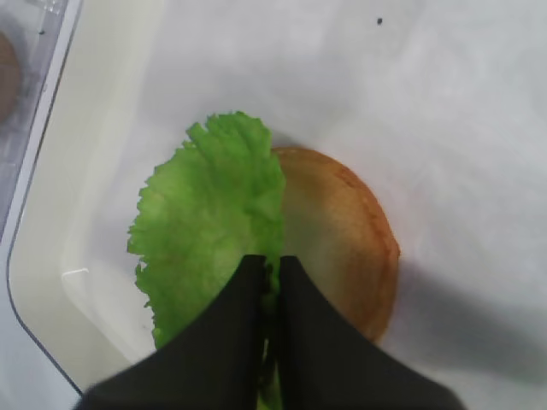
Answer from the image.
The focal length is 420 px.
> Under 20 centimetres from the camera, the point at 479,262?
yes
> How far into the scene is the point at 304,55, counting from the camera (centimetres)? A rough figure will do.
roughly 16 centimetres
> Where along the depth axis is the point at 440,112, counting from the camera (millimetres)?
roughly 137 millimetres
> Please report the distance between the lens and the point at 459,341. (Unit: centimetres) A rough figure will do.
roughly 14 centimetres
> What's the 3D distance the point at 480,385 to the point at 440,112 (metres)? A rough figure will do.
roughly 0.09 metres
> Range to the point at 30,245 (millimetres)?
roughly 224 millimetres
